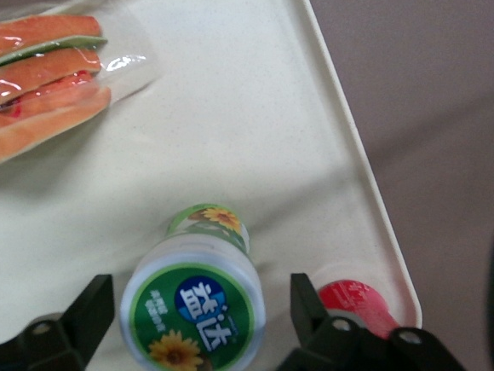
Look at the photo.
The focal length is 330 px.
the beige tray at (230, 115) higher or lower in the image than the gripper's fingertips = Higher
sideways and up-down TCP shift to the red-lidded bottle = Right 8cm / down 3cm
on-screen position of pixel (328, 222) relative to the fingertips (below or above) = Above
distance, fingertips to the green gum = 4cm
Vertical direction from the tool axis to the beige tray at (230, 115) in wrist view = Up
